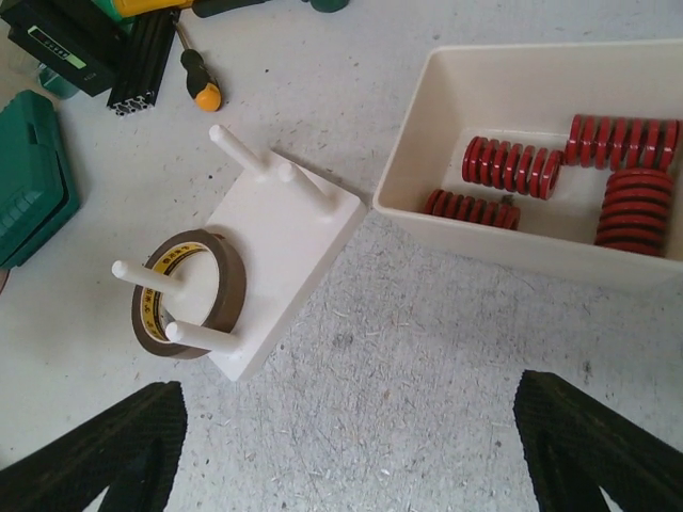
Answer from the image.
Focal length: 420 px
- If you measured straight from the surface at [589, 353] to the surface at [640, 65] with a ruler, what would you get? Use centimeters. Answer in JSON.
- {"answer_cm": 14.8}
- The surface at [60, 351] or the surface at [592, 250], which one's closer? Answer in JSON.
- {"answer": "surface at [592, 250]"}
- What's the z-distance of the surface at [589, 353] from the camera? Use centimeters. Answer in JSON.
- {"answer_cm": 21.9}
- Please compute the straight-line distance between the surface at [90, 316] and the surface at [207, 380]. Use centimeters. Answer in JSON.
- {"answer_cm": 16.8}
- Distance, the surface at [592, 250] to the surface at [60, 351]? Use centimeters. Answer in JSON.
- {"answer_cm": 45.2}
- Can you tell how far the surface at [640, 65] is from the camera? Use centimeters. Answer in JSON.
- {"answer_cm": 20.2}
